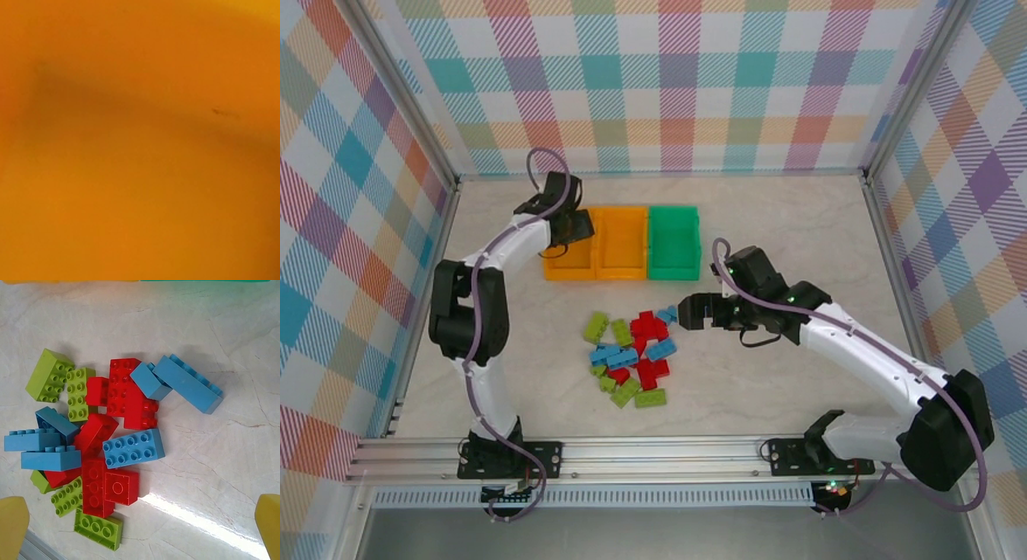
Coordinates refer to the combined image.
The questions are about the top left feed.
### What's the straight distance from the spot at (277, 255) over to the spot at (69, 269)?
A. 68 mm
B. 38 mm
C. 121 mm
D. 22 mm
A

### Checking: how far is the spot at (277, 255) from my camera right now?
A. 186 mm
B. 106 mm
A

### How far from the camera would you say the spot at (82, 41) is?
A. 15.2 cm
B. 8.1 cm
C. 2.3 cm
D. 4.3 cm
A

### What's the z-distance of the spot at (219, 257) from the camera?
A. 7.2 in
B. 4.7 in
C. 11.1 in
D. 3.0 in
A

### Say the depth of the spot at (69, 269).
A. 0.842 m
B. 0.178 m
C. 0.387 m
B

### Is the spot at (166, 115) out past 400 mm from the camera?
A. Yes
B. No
B

